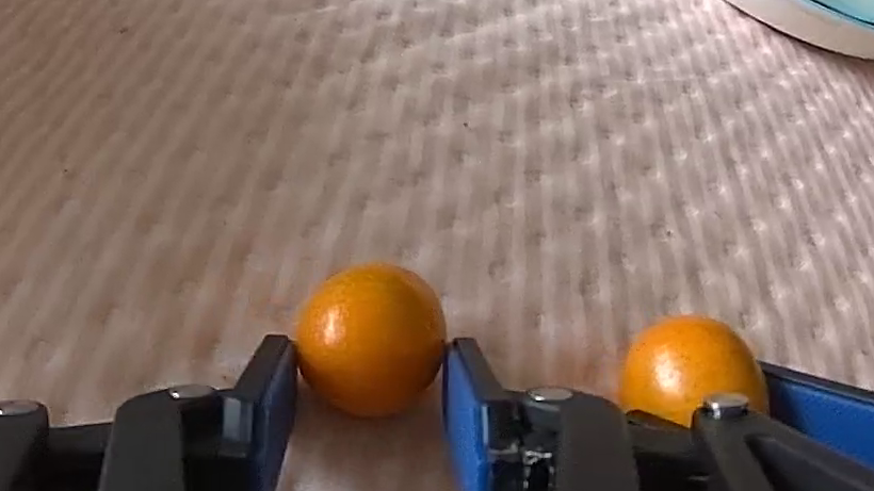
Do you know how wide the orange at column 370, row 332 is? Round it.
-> 3 centimeters.
